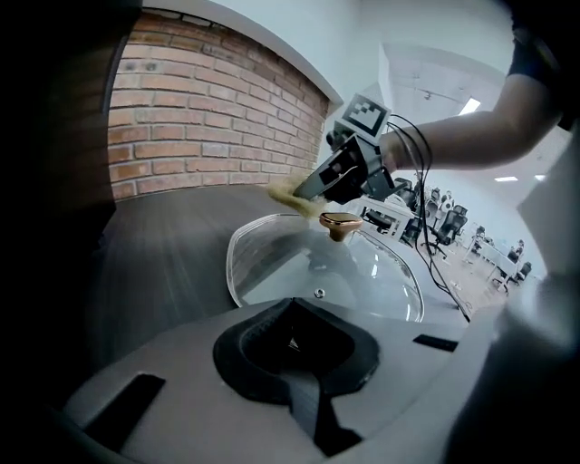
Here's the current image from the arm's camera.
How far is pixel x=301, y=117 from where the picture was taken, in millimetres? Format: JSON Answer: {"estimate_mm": 703}
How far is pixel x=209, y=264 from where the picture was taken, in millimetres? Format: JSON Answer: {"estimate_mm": 156}
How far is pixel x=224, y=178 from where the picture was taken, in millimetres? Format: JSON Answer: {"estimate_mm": 547}
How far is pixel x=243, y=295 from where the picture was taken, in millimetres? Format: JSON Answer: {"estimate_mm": 135}
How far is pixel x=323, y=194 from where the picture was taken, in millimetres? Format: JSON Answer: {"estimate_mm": 219}
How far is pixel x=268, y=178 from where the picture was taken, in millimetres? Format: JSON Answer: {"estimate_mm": 742}
